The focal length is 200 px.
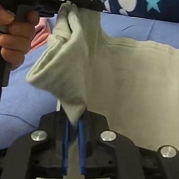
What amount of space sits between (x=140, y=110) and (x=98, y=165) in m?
0.170

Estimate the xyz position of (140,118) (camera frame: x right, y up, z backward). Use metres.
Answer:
(0.061, -0.036, -0.228)

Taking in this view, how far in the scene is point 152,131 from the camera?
0.695 feet

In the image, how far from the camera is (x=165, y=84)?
26.2cm

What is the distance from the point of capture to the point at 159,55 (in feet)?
1.017

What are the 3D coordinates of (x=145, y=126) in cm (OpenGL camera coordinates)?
(6.5, -4.5, -21.8)

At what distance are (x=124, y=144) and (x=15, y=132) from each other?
0.648ft

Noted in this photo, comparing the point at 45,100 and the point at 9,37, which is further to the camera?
the point at 45,100

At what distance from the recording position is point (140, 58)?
0.309m

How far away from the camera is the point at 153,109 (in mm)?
234

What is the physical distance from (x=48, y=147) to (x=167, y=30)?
1.257ft

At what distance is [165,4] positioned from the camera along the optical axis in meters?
0.402

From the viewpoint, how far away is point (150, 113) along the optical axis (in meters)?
0.230

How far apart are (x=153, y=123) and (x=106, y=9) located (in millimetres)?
428

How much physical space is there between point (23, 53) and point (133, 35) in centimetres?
27.5

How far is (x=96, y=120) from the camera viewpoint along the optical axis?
0.104 metres

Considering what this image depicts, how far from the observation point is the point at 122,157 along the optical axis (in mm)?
75

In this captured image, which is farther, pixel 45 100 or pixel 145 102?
pixel 45 100

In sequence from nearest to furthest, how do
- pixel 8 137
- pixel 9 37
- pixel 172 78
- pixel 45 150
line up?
pixel 45 150
pixel 9 37
pixel 8 137
pixel 172 78

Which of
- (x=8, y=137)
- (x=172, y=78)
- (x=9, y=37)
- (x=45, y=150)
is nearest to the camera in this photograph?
(x=45, y=150)

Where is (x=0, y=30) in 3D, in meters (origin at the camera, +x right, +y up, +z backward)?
(-0.076, 0.047, -0.147)

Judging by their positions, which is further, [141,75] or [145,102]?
[141,75]

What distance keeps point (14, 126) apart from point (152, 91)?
0.192m
